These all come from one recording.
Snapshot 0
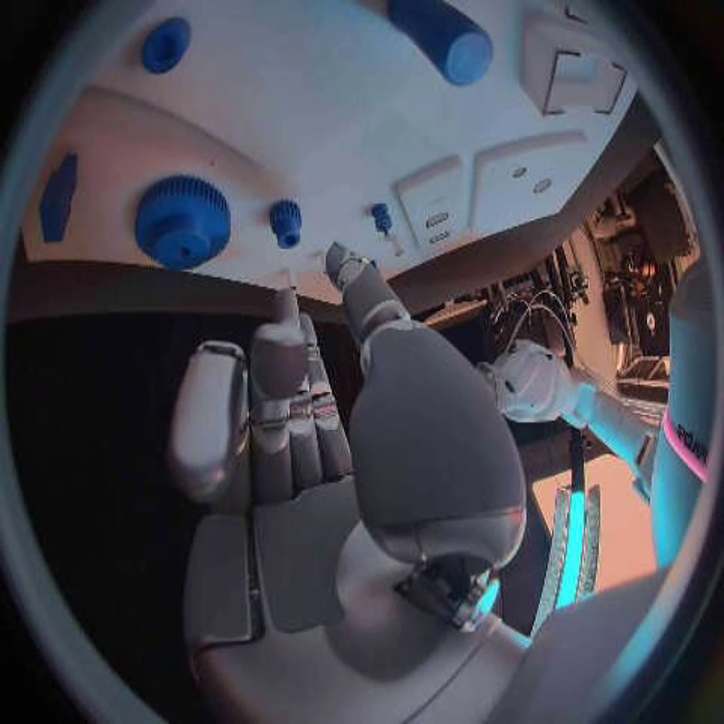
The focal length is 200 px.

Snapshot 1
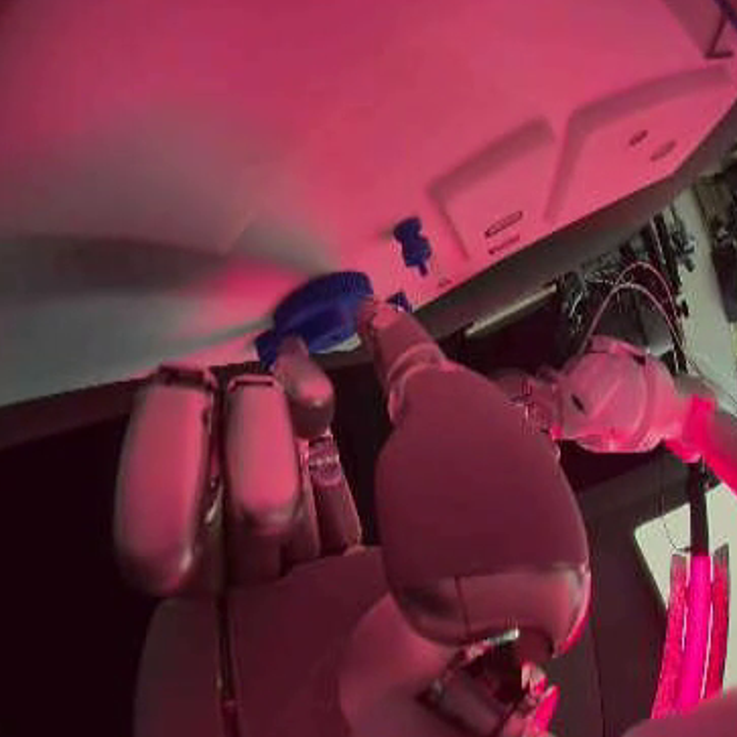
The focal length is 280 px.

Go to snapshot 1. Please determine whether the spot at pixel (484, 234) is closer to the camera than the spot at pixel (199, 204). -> no
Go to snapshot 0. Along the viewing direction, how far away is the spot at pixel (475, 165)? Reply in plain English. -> Somewhere near 113 millimeters.
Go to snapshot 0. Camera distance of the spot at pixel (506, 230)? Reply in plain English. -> It's about 224 millimeters away.
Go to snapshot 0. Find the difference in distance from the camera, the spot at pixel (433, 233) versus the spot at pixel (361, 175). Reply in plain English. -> 75 millimeters.
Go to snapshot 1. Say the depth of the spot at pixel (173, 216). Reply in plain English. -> Estimated at 61 millimeters.
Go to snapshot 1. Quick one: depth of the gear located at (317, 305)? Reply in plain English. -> The depth is 137 millimeters.
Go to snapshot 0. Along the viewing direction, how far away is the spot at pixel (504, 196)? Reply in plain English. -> 144 millimeters, roughly.
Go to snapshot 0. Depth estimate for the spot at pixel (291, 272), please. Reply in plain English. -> 209 millimeters.
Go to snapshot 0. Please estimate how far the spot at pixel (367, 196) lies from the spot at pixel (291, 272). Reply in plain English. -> About 109 millimeters apart.
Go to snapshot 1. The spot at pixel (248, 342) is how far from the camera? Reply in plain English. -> Around 170 millimeters.
